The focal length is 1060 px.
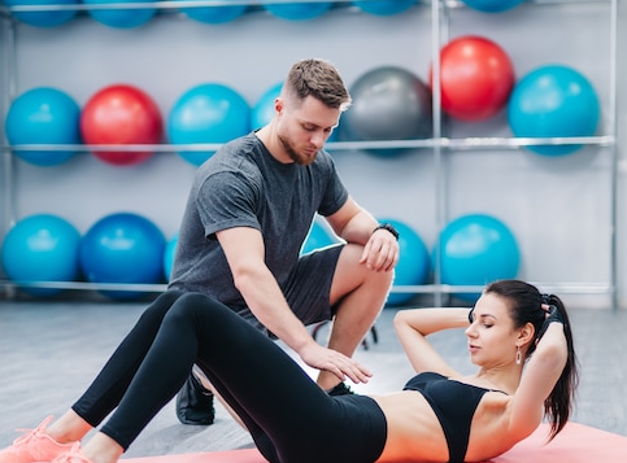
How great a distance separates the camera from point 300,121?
2.60 metres

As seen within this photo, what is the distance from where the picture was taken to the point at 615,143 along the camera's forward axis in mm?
6602

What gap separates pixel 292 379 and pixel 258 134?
96cm

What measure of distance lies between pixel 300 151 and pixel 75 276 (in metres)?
4.57

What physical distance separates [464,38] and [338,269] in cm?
368

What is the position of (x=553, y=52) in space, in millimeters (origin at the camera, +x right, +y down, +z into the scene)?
(1503, -1122, 6651)

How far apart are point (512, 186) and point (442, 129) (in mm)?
573

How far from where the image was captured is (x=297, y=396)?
6.78ft

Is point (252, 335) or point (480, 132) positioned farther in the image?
point (480, 132)

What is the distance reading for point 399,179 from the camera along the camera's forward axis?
688 centimetres

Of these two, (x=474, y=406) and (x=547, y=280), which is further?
(x=547, y=280)

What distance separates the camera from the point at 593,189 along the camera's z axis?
21.8 ft

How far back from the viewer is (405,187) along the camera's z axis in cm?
688

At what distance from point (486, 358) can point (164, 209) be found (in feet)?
16.7

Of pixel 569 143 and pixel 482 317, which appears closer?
pixel 482 317

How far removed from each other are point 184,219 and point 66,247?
4.20m

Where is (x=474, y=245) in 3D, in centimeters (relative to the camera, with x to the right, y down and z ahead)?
(93, 8, 612)

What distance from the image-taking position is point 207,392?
3.08m

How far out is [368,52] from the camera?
22.5 feet

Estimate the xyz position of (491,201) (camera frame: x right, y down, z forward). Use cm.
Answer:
(113, -19, 677)

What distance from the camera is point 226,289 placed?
2.81 metres
